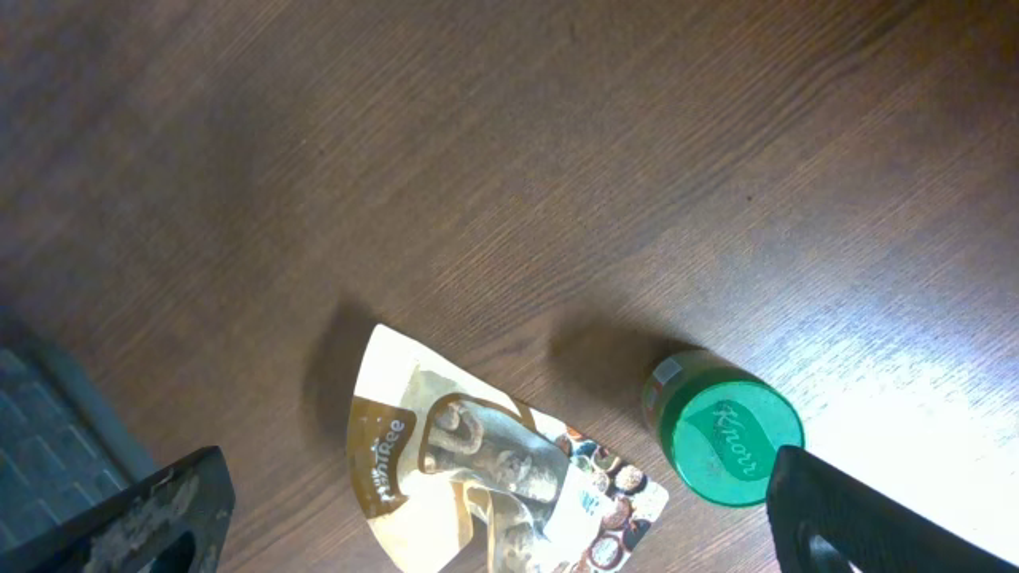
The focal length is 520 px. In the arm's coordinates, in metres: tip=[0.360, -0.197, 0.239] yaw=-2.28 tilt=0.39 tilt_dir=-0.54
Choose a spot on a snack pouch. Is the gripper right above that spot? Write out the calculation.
Snack pouch: pixel (457, 454)
Going straight down, the gripper lands at: (533, 320)
Gap right in the picture ≈ -0.045 m
Gap up in the picture ≈ -0.078 m
Picture right, in the arm's axes = (cos(yaw), sin(yaw)) = (cos(-2.28), sin(-2.28)) = (-0.651, -0.759)
Picture up, in the arm's axes = (-sin(yaw), cos(yaw)) = (0.759, -0.651)
Move = gap right × picture right + gap up × picture up = -0.045 × (-0.651, -0.759) + (-0.078) × (0.759, -0.651) = (-0.030, 0.085) m
Target = tip + move = (0.360, -0.197) + (-0.030, 0.085) = (0.330, -0.112) m
Distance to move = √((-0.030)² + 0.085²) = 0.090 m
Lined up (within 0.02 m)? 0.090 ≥ 0.02, so no
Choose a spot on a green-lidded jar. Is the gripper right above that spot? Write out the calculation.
Green-lidded jar: pixel (723, 420)
Going straight down, the gripper lands at: (533, 320)
Gap right in the picture ≈ 0.096 m
Gap up in the picture ≈ -0.040 m
Picture right, in the arm's axes = (cos(yaw), sin(yaw)) = (cos(-2.28), sin(-2.28)) = (-0.651, -0.759)
Picture up, in the arm's axes = (-sin(yaw), cos(yaw)) = (0.759, -0.651)
Move = gap right × picture right + gap up × picture up = 0.096 × (-0.651, -0.759) + (-0.040) × (0.759, -0.651) = (-0.093, -0.047) m
Target = tip + move = (0.360, -0.197) + (-0.093, -0.047) = (0.267, -0.244) m
Distance to move = √((-0.093)² + (-0.047)²) = 0.104 m
Lined up (within 0.02 m)? 0.104 ≥ 0.02, so no
